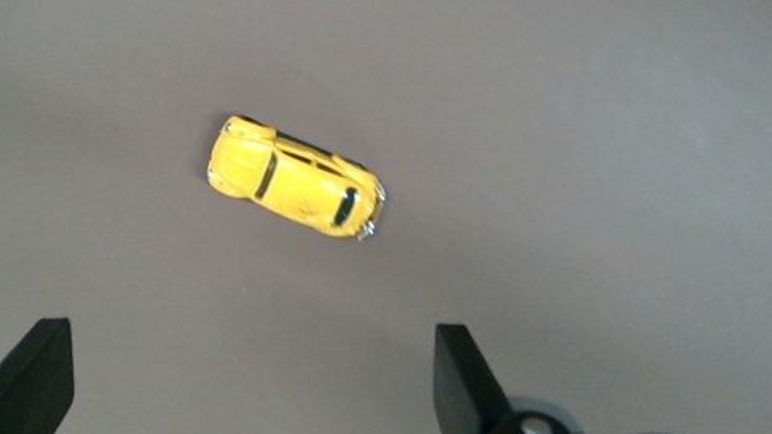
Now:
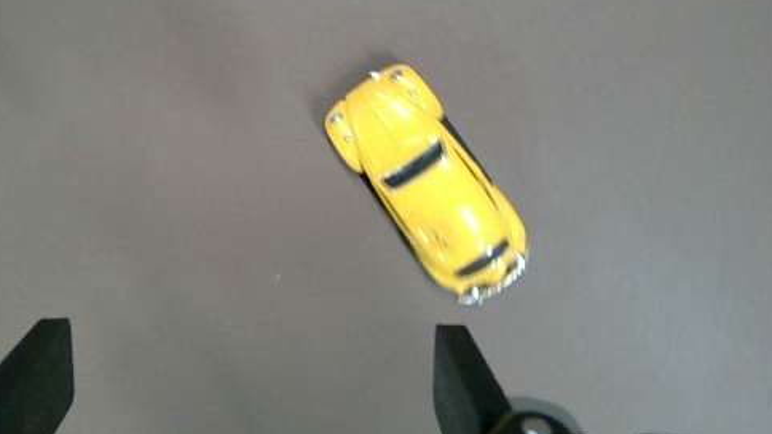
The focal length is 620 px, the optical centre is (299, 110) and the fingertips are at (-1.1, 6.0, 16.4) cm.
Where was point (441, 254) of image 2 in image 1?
[311, 219]
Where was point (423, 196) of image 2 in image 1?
[280, 191]
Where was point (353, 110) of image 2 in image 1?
[217, 164]
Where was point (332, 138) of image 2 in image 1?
[214, 186]
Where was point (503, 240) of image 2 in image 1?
[350, 187]
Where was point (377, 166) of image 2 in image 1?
[248, 189]
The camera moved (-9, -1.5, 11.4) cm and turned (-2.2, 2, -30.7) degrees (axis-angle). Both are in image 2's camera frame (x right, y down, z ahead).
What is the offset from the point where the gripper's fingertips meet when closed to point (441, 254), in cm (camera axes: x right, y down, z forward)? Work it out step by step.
Match in image 1: (311, 219)
Lens distortion: small
Without the rotation = (311, 219) rotated by (2.2, -2, 30.7) degrees = (239, 181)
Parallax in x = 239 - 441 = -202 px
Pixels from centre = 239 - 299 = -60 px
Depth = (focal length · move right - pixels from centre · move ahead) / parallax = (620 · (-9) - (-60) · 11.4) / (-202) = (-5580 - (-684)) / (-202) = -4896 / (-202) = 24.2 cm
Right of the camera = (x - centre x) · depth / focal length = (441 - 299) · 24.2 / 620 = 5.5 cm
Down from the camera = (y - centre y) · depth / focal length = (254 - 110) · 24.2 / 620 = 5.6 cm
Offset = (right, down, depth) - fingertips = (5.5, 5.6, 24.2) - (-1.1, 6.0, 16.4) = (6.6, -0.4, 7.8) cm
Is that point where the fingertips would close? no
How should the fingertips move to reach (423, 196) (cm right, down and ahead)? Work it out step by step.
Match in image 1: (280, 191)
Lens distortion: small
Without the rotation = (280, 191) rotated by (2.2, -2, 30.7) degrees = (227, 142)
Parallax in x = 227 - 423 = -196 px
Pixels from centre = 227 - 299 = -72 px
Depth = (focal length · move right - pixels from centre · move ahead) / parallax = (620 · (-9) - (-72) · 11.4) / (-196) = (-5580 - (-820.8)) / (-196) = -4759.2 / (-196) = 24.3 cm
Right of the camera = (x - centre x) · depth / focal length = (423 - 299) · 24.3 / 620 = 4.9 cm
Down from the camera = (y - centre y) · depth / focal length = (196 - 110) · 24.3 / 620 = 3.4 cm
Offset = (right, down, depth) - fingertips = (4.9, 3.4, 24.3) - (-1.1, 6.0, 16.4) = (6.0, -2.6, 7.9) cm
Is that point where the fingertips would close? no
